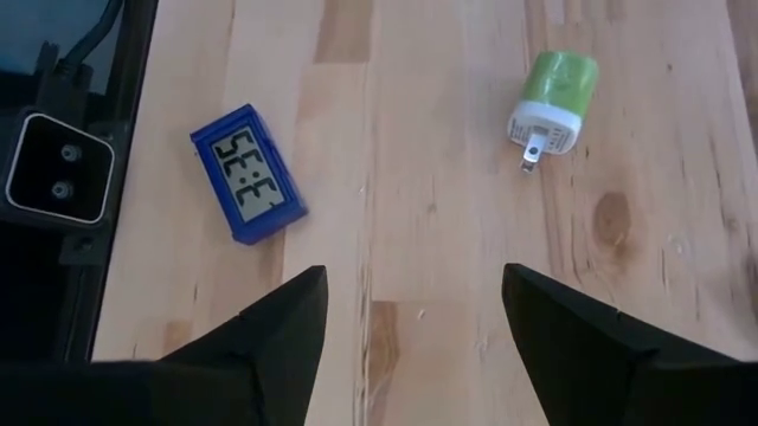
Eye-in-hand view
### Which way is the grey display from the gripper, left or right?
Left

